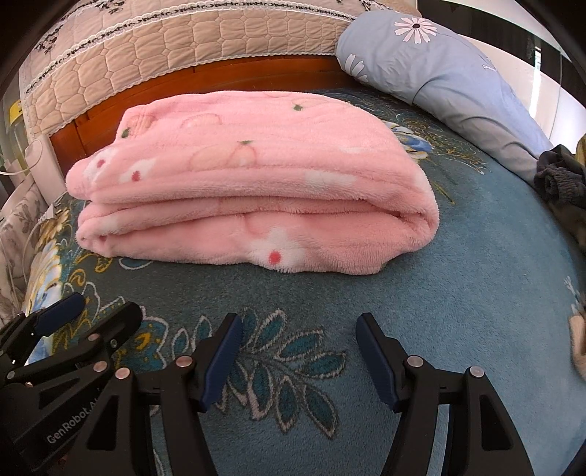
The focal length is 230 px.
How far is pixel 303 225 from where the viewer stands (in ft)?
0.44

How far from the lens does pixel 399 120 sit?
1.247 ft

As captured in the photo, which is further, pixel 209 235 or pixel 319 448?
pixel 209 235

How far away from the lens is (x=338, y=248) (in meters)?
0.13

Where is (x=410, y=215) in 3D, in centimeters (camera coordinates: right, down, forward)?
(7.1, -2.7, 12.6)

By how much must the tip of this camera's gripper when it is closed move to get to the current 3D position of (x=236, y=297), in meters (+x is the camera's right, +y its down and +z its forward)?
(-0.038, -0.012, 0.004)

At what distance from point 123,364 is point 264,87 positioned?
2.057 feet

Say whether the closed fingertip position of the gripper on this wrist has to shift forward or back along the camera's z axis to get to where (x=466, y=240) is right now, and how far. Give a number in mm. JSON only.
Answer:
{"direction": "forward", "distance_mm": 34}

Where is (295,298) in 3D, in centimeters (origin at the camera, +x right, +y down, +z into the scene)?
(-0.1, 2.4, 13.3)

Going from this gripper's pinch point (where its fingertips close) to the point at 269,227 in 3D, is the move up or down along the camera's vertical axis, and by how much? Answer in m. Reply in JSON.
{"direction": "up", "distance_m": 0.055}

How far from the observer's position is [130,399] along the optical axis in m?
0.04

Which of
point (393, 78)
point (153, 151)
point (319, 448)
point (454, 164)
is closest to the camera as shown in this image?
point (319, 448)

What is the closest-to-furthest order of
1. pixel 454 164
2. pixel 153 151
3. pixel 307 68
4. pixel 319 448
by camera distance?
1. pixel 319 448
2. pixel 153 151
3. pixel 454 164
4. pixel 307 68

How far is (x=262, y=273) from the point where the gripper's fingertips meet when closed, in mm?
39

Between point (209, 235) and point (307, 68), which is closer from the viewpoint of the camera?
point (209, 235)

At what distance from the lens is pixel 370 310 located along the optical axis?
0.13 m

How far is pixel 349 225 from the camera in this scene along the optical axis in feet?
0.43

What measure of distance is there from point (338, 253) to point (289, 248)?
0.03m

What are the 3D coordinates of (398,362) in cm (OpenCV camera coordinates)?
(4.0, 4.1, 7.5)

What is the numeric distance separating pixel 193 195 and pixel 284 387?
11.4cm

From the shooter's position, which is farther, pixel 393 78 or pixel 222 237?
pixel 393 78

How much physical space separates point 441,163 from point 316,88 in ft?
1.68

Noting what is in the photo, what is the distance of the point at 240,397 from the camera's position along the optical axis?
94mm

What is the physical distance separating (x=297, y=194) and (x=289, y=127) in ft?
0.18

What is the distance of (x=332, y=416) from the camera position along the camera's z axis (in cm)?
8.8

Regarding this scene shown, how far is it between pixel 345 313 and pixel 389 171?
0.09 meters

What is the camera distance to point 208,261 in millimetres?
142
